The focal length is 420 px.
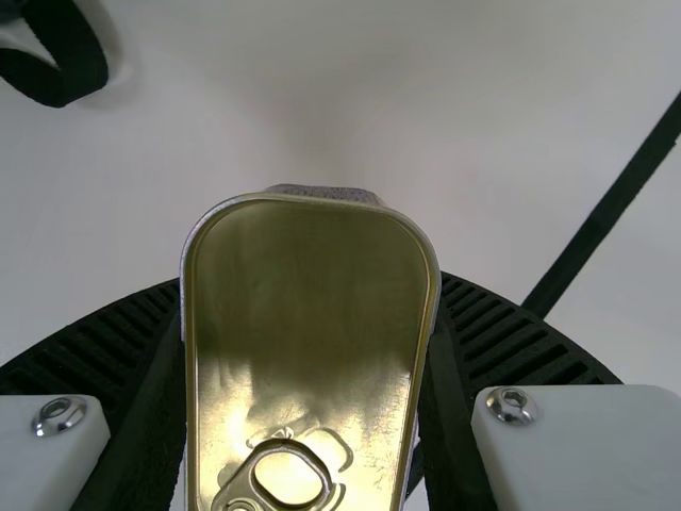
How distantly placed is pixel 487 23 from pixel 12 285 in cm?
31.6

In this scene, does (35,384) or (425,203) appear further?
(425,203)

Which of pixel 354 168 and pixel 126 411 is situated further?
pixel 354 168

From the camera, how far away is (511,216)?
26.5 centimetres

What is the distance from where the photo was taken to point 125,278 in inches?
9.47

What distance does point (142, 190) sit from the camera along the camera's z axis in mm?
237

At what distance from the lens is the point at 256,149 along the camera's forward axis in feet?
0.794

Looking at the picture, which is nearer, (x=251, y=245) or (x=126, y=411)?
(x=126, y=411)

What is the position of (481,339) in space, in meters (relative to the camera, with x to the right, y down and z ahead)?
(0.029, 0.017, 0.087)

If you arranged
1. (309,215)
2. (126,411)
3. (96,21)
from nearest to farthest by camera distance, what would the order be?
(126,411) < (309,215) < (96,21)

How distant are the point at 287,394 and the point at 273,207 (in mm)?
44

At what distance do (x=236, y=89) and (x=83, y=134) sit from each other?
0.088 m

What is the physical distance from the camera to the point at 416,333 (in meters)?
0.097

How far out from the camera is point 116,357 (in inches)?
3.30

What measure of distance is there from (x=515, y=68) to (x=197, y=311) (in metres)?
0.248

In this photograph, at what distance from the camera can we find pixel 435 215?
259 mm

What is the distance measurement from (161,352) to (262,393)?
2.6cm

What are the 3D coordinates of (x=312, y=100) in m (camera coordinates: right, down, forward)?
(-0.017, -0.090, 0.243)

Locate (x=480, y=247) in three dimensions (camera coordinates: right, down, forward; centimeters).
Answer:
(8.8, -0.5, 26.5)

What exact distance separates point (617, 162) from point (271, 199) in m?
0.269

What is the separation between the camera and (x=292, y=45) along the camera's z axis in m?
0.238

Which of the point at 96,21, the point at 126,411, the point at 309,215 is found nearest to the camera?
the point at 126,411

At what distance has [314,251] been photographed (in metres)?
0.094
